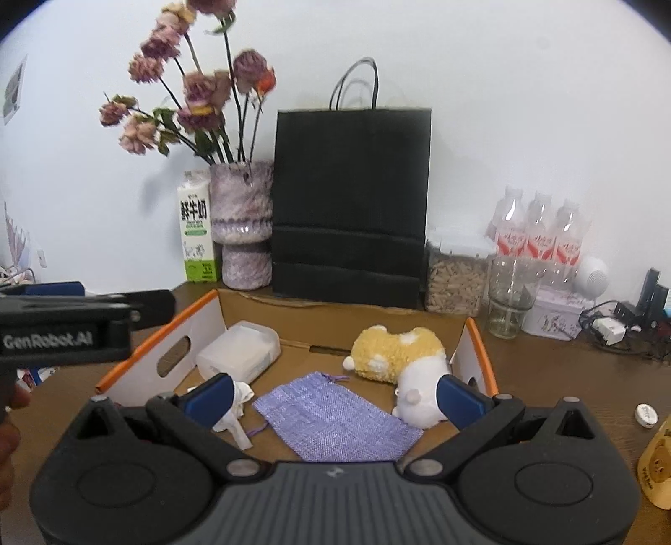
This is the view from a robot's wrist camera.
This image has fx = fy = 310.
Question: the open cardboard box at (x=476, y=341) further than 520 mm from cam
Answer: nope

Question: From the camera's point of view, is pixel (x=341, y=315) or pixel (x=500, y=336) farther away?
Answer: pixel (x=500, y=336)

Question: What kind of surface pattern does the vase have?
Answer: Marbled, in pinkish-purple and white

Question: camera distance: pixel (x=166, y=79) less than pixel (x=117, y=285)?
Answer: yep

Question: Estimate the distance from the camera to the purple cloth pouch at (x=336, y=419).
Answer: 287 mm

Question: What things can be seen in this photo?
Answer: There is a black paper bag, a vase of flowers, a milk carton, clear bottles, a glass, a jar, black cables, and an open box holding a plush toy, a purple pouch, a white tissue and a whitish plastic container, with a black gripper in front.

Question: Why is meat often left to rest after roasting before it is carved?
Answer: Resting helps the meat hold on to its juices, so less runs out when it is cut.

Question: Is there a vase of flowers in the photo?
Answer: Yes, a vase of flowers stands near the wall.

